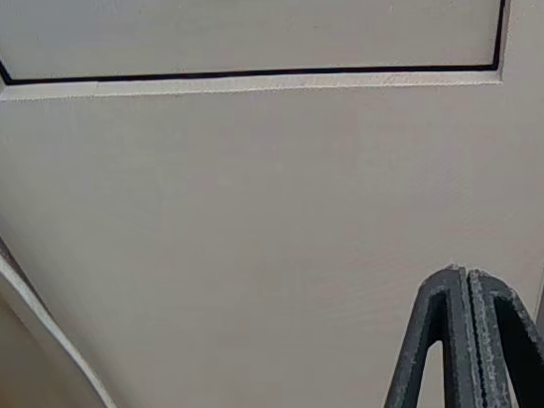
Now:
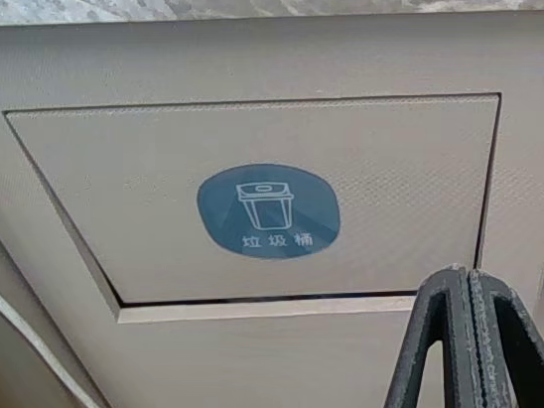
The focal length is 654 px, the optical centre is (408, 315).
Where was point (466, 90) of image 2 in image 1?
out of view
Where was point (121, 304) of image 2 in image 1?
[6, 78]
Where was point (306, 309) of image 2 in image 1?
[264, 86]
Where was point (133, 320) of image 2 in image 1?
[21, 96]
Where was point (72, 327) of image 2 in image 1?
out of view
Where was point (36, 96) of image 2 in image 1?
out of view
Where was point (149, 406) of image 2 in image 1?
[65, 257]
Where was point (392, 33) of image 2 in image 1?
out of view
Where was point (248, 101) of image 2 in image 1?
out of view
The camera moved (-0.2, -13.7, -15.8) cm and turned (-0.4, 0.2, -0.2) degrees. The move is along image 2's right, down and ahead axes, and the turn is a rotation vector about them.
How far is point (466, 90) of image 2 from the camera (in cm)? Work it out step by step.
Same point in image 1: out of view, so can't triangulate
Depth ≈ 39.6 cm
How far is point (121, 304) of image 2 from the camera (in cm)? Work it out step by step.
Same point in image 1: (6, 78)
Lens distortion: small
Corrected for the turn = (6, 78) rotated by (0.4, -0.2, 0.2) degrees = (3, 71)
Shift in y = 71 - 304 = -233 px
Pixels from centre = 71 - 315 = -244 px
Depth = (focal length × move down - pixels from centre × move ahead) / shift = (654 × (-13.7) - (-244) × (-15.8)) / (-233) = (-8959.8 - 3855.2) / (-233) = -12815 / (-233) = 55.0 cm
